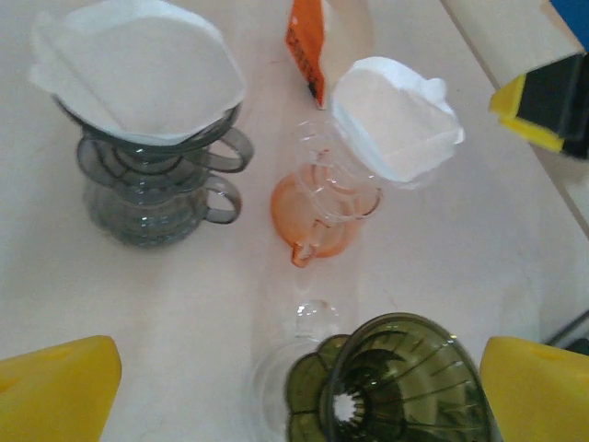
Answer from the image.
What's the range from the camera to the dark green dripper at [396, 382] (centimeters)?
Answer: approx. 24.2 centimeters
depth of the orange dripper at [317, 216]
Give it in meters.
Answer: approx. 0.340 meters
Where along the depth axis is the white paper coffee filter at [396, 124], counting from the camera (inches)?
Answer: approx. 10.4 inches
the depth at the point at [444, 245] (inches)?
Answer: approx. 18.8 inches
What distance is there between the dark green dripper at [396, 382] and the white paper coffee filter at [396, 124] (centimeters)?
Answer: approx. 18.0 centimeters
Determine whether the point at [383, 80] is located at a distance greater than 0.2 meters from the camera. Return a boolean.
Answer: true
